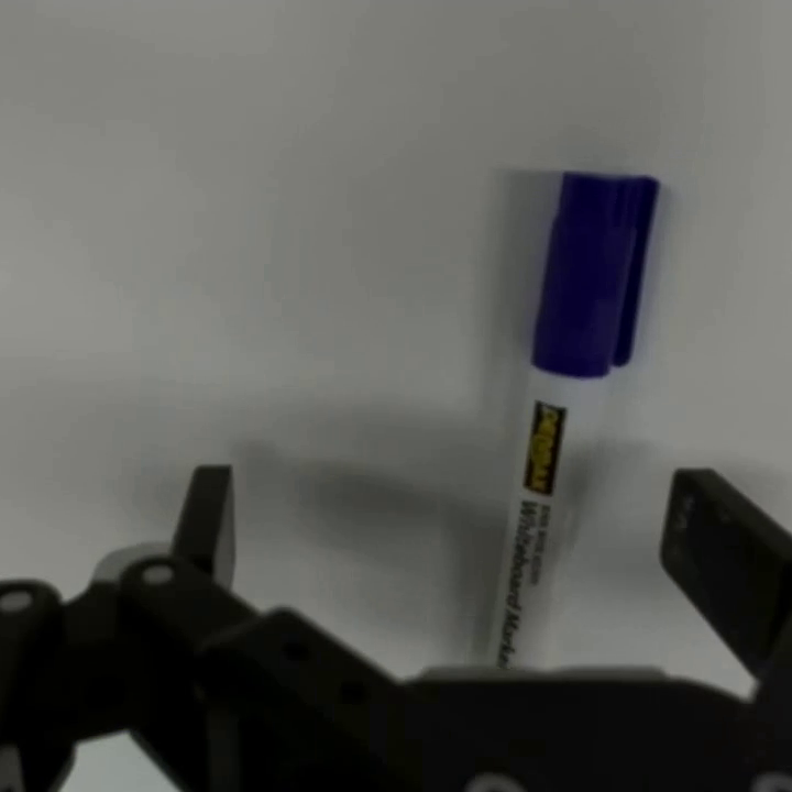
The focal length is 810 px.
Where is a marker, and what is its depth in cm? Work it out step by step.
Position in the image: (585, 328)
Endpoints: (521, 413), (601, 427)
Span in the image = √((601 - 521)² + (427 - 413)²) = 81 px
Physical span ≈ 1.6 cm
Depth = focal length × physical span / span in the image = 810 × 1.6 / 81 = 16.0 cm
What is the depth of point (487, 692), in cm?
9.4
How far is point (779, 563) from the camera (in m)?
0.126
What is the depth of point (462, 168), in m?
0.160
